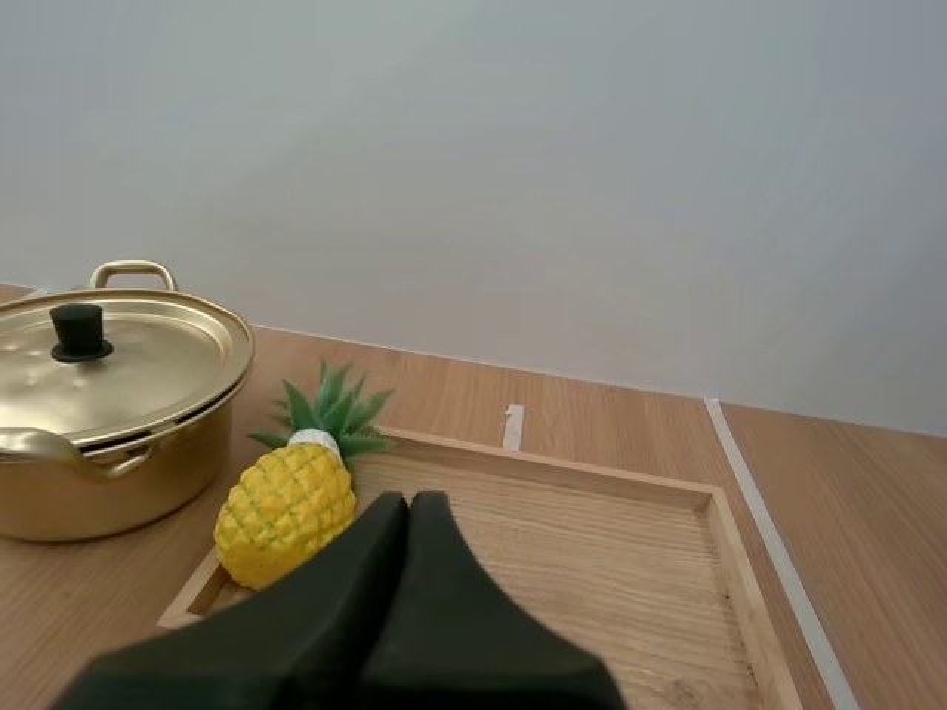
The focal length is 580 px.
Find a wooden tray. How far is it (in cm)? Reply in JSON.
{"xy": [629, 562], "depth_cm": 30.7}
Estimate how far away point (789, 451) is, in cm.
43.6
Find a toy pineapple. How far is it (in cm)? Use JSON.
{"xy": [290, 503], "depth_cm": 24.0}
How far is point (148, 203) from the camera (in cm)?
47.8
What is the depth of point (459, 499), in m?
0.336
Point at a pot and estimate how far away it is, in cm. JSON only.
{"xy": [120, 377], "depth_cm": 28.9}
